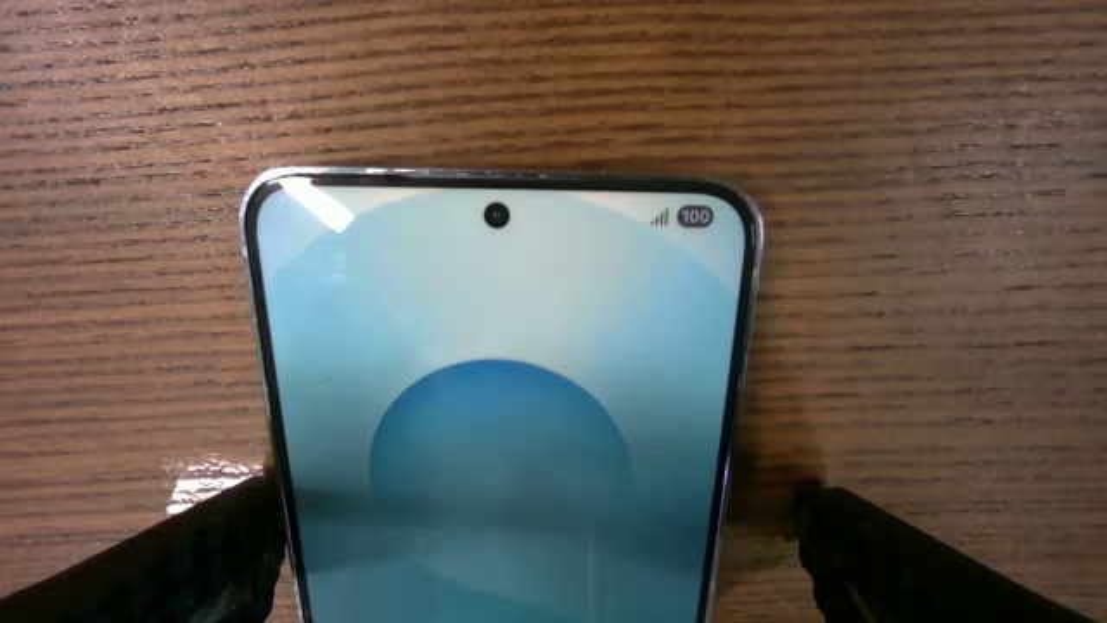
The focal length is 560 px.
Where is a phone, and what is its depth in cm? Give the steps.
Location: (502, 398)
Edge pixels: (267, 395), (739, 395)
Size in pixels = 739 − 267 = 472 px
Actual size ≈ 7.1 cm
Depth = focal length × actual size ÷ size in pixels = 560 × 7.1 ÷ 472 = 8.4 cm
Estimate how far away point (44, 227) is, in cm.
8.3
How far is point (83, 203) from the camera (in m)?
0.08
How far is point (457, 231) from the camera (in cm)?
7.6
